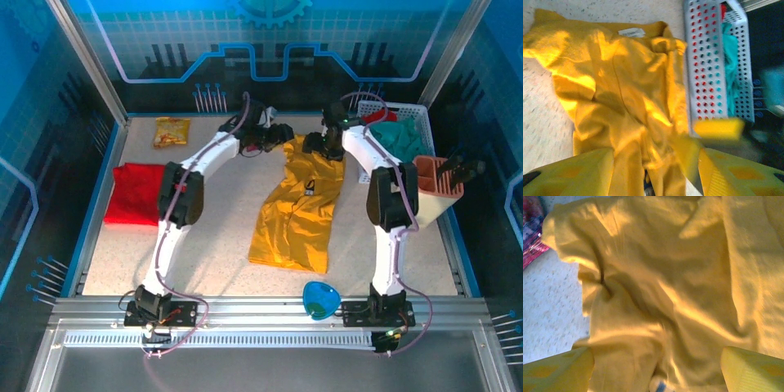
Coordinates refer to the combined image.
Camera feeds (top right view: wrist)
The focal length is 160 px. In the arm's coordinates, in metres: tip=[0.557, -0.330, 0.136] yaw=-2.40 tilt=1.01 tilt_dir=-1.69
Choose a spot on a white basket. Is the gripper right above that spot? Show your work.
White basket: pixel (708, 61)
Spot straight below the gripper: (575, 138)
Offset right in the picture ≈ 0.236 m
Offset up in the picture ≈ 0.134 m
Picture right, in the arm's axes = (cos(yaw), sin(yaw)) = (cos(-2.40), sin(-2.40)) = (-0.737, -0.675)
Picture up, in the arm's axes = (-sin(yaw), cos(yaw)) = (0.675, -0.737)
Move = offset right · picture right + offset up · picture up = 0.236 · (-0.737, -0.675) + 0.134 · (0.675, -0.737) = (-0.083, -0.258) m
Goal = tip + move = (0.557, -0.330) + (-0.083, -0.258) = (0.474, -0.588) m
Distance to move = √((-0.083)² + (-0.258)²) = 0.271 m
Lined up (within 0.02 m)? 0.271 ≥ 0.02, so no
